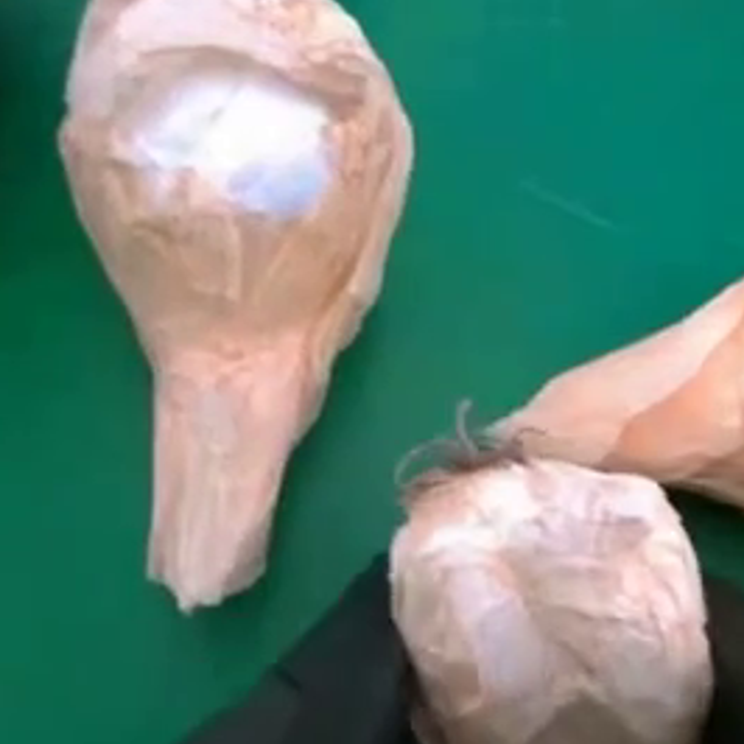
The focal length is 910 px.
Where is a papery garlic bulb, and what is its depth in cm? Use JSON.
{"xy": [549, 605], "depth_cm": 8.0}
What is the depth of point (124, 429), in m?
0.117
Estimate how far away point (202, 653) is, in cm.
10.7
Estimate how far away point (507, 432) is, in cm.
10.7
